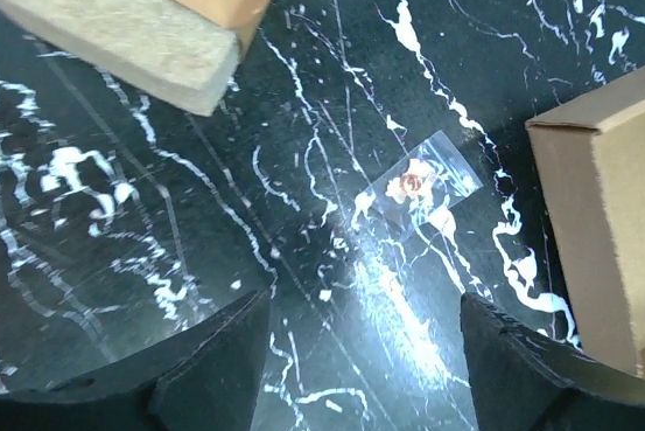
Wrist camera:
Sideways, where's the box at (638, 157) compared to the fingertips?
15.8 cm to the right
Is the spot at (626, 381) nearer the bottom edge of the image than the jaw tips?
yes
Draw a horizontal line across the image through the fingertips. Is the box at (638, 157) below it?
no
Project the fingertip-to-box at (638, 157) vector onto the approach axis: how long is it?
12.7 cm
